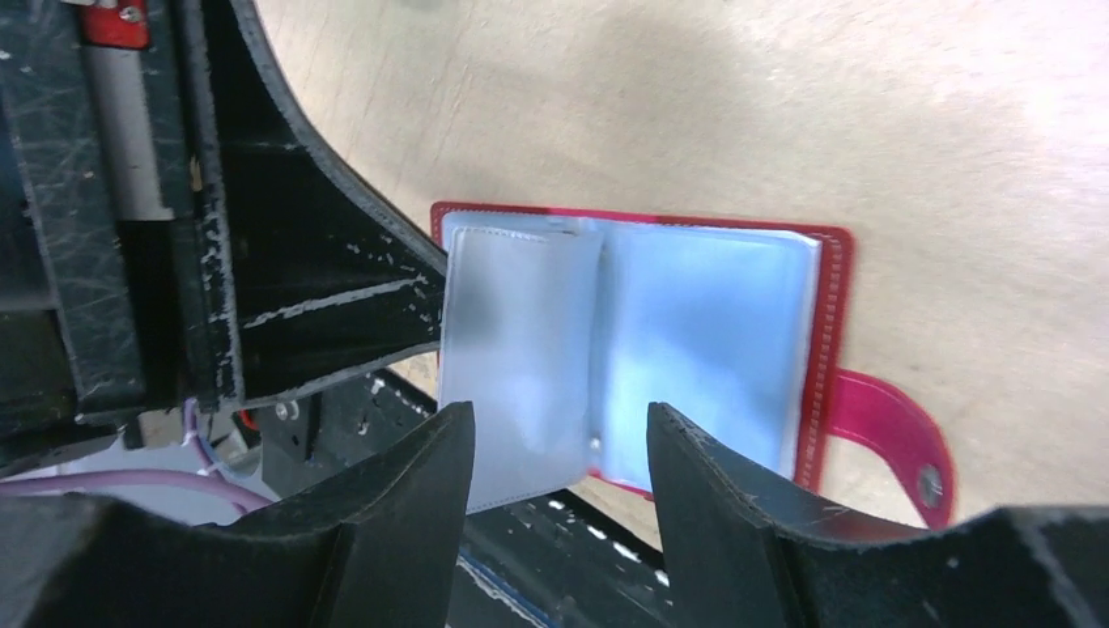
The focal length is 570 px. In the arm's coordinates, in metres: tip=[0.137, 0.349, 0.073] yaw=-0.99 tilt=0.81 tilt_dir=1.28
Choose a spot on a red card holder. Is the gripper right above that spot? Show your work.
Red card holder: pixel (857, 408)
Spot straight below the gripper: (648, 369)
Offset right in the image ~ 0.063 m
Offset up in the image ~ -0.003 m
Image right, in the arm's axes = (cos(yaw), sin(yaw)) = (cos(-0.99), sin(-0.99)) = (0.549, -0.836)
Image up, in the arm's axes = (-sin(yaw), cos(yaw)) = (0.836, 0.549)
Move = offset right * image right + offset up * image up = 0.063 * (0.549, -0.836) + (-0.003) * (0.836, 0.549) = (0.032, -0.054) m
Target = tip + move = (0.137, 0.349) + (0.032, -0.054) = (0.169, 0.295) m
Distance to move = sqrt(0.032**2 + (-0.054)**2) = 0.063 m
Lined up (within 0.02 m)? 0.063 >= 0.02, so no
